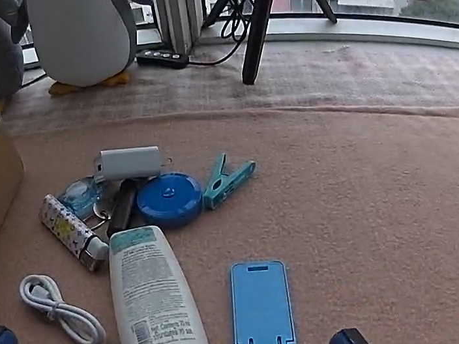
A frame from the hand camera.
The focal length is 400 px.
A person stands opposite the camera, facing it. Is 'reach left from the blue tape measure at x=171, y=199' the right advice for getting the patterned lighter? Return JSON.
Answer:
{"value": "no"}
Suppose the blue tape measure and the patterned lighter swapped positions. From the camera's view, which side of the blue tape measure would the patterned lighter sit on, left or right? Return JSON.
Answer:
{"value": "right"}
